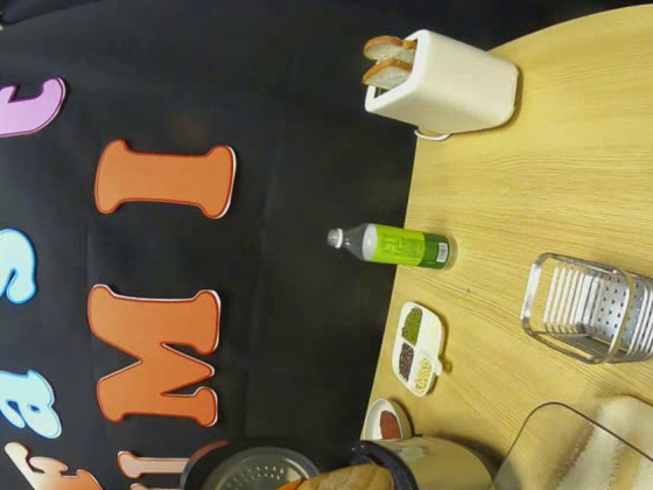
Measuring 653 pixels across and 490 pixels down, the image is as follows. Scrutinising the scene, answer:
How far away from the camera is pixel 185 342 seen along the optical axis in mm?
768

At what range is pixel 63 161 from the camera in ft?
2.212

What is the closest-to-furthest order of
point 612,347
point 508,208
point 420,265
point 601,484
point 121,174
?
point 612,347 → point 601,484 → point 508,208 → point 420,265 → point 121,174

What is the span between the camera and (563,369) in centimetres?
31.9

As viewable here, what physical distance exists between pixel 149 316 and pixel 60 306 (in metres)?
0.235

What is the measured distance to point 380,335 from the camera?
0.883 meters

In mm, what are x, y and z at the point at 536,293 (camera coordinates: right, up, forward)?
(193, -42, 300)

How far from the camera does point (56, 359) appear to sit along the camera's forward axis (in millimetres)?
692

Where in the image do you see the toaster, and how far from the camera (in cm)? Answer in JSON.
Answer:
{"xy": [444, 86], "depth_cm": 41.6}

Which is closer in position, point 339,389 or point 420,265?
point 420,265

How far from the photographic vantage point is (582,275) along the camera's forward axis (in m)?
0.270

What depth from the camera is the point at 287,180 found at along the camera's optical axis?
79.9 cm

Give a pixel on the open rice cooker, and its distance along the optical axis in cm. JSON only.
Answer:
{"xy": [433, 475], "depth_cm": 30.9}

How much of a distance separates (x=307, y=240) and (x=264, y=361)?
33.2 cm

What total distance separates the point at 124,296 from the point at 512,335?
0.753 metres

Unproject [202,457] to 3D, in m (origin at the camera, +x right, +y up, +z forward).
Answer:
(-0.162, -0.298, 0.380)

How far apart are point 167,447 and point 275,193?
2.554 ft

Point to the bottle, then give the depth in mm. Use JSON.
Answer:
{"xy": [393, 243], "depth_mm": 566}

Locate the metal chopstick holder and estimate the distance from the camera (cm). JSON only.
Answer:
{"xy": [601, 307], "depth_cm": 25.9}

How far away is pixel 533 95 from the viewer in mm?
419

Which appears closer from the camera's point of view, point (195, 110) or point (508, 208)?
point (508, 208)

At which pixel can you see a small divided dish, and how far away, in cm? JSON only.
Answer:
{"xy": [418, 349], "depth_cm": 63.9}
